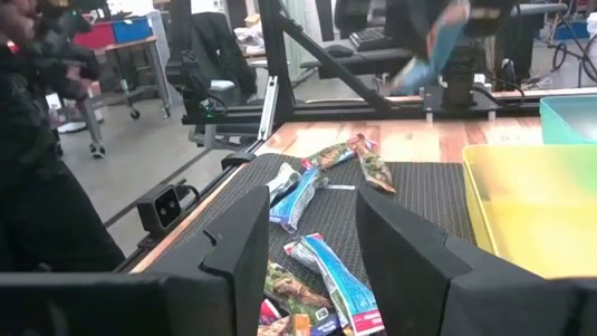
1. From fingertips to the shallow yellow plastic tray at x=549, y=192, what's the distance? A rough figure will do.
Approx. 41 cm.
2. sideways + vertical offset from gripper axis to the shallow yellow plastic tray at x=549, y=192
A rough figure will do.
Right by 29 cm, then down by 14 cm.
